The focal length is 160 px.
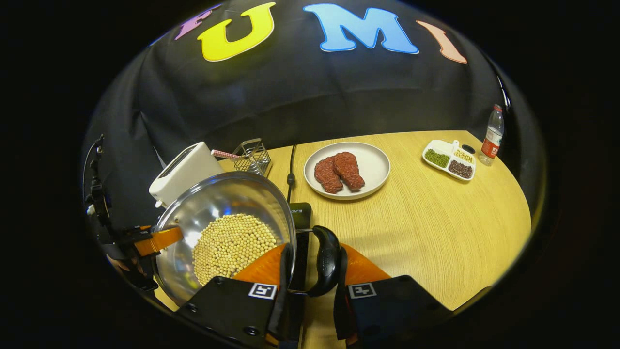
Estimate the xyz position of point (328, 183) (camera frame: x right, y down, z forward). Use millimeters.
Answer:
(38, 14, 335)

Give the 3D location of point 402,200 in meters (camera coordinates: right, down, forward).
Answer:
(0.187, 0.053, 0.276)

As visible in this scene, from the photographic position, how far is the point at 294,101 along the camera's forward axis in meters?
0.457

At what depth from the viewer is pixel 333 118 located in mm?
496

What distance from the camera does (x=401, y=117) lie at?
17.86 inches

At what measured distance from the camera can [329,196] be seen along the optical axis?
0.312 m

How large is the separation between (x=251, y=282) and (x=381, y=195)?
30.0 cm

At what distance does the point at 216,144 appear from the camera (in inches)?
22.73

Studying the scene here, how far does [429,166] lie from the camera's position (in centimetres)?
32.1

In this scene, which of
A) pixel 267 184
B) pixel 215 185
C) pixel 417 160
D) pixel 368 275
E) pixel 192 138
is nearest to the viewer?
pixel 368 275

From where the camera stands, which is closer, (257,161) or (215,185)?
(215,185)

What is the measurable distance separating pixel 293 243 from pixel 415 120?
60.5 centimetres

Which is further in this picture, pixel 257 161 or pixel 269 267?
pixel 257 161

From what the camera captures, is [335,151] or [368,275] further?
[335,151]

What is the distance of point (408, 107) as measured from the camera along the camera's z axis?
0.421 m

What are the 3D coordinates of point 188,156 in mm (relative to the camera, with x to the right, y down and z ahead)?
(-305, -60, 295)

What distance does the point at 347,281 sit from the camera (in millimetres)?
73

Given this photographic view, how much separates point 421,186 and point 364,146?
20.3cm

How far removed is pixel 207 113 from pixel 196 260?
0.589 m

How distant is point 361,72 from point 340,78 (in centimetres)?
7.3

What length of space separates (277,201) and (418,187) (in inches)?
11.71

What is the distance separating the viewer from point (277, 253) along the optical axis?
116mm

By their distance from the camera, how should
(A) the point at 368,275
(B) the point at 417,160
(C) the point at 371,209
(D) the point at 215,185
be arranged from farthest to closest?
(B) the point at 417,160, (C) the point at 371,209, (D) the point at 215,185, (A) the point at 368,275
